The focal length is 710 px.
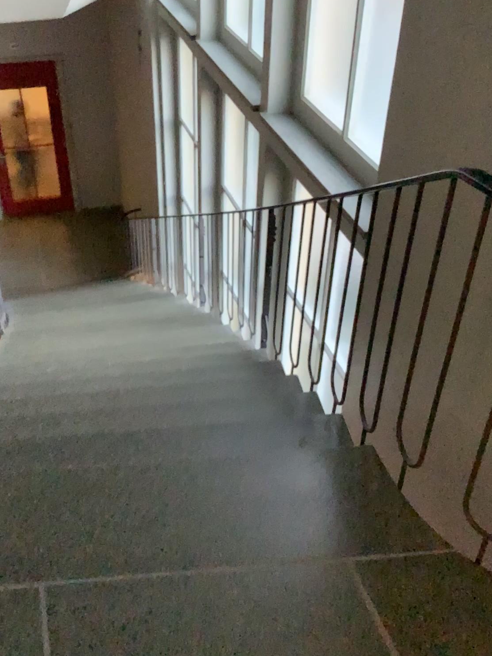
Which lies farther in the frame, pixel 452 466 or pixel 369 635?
pixel 452 466

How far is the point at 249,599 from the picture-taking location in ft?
5.43

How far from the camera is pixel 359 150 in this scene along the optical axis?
11.5 feet

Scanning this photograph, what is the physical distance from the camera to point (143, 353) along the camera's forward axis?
13.0ft

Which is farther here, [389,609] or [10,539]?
[10,539]

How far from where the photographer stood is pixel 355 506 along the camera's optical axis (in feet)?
6.25

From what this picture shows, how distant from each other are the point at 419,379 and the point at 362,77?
1.59 meters

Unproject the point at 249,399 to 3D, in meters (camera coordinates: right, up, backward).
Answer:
(0.01, -0.28, -2.80)

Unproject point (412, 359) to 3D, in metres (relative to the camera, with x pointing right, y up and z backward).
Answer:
(0.55, -0.10, -2.35)

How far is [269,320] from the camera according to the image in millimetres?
3694

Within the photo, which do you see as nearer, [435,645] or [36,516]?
[435,645]

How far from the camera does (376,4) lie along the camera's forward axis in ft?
10.3

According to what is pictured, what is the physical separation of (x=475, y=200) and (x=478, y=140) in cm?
18

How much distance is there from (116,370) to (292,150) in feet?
5.10

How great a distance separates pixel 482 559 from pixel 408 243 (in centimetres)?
109

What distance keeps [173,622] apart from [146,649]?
3.3 inches

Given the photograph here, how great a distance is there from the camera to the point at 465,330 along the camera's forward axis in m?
2.30

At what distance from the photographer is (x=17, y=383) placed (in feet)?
10.9

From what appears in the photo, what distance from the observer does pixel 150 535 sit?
1794 millimetres

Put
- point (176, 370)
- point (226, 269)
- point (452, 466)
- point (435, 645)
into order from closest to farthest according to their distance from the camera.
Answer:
1. point (435, 645)
2. point (452, 466)
3. point (176, 370)
4. point (226, 269)

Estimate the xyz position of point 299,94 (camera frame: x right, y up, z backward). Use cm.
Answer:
(30, 131, -396)

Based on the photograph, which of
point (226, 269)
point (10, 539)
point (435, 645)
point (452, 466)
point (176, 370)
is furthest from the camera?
point (226, 269)

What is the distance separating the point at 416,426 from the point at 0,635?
1652mm
